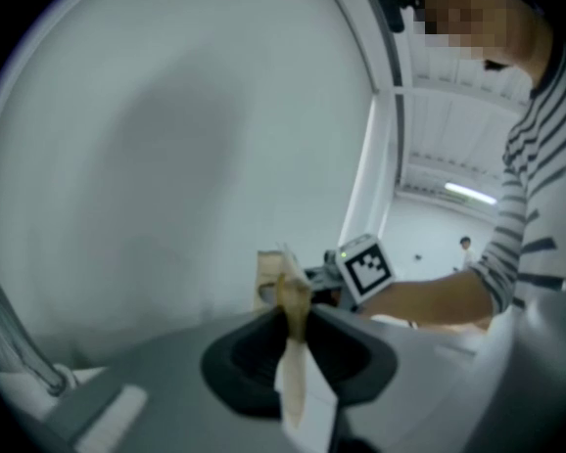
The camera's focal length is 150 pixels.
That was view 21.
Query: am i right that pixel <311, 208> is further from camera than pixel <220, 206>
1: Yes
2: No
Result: 1: Yes
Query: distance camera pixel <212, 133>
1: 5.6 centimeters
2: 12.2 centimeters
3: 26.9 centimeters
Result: 3: 26.9 centimeters
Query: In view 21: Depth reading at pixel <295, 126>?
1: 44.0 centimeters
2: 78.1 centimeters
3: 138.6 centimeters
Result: 1: 44.0 centimeters
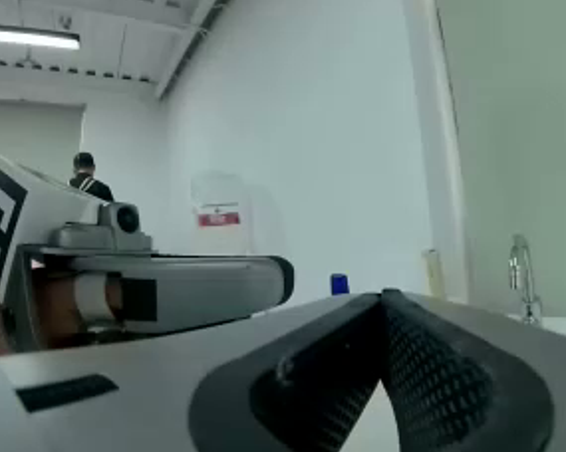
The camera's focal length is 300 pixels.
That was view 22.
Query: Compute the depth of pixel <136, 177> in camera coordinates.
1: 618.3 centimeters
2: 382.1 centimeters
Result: 2: 382.1 centimeters
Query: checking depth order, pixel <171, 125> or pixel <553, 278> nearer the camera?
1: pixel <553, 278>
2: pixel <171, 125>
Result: 1: pixel <553, 278>
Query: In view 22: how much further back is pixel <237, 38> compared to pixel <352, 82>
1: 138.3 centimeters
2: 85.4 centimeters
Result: 2: 85.4 centimeters
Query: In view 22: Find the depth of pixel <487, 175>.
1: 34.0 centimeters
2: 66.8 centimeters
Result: 2: 66.8 centimeters
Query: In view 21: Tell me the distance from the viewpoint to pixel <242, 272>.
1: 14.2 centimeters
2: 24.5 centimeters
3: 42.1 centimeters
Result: 3: 42.1 centimeters
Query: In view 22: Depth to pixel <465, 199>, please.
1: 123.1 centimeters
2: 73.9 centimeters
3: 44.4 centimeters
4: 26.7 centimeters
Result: 2: 73.9 centimeters
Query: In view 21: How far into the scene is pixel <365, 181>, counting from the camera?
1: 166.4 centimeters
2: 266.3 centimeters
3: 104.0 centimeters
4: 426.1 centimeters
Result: 3: 104.0 centimeters
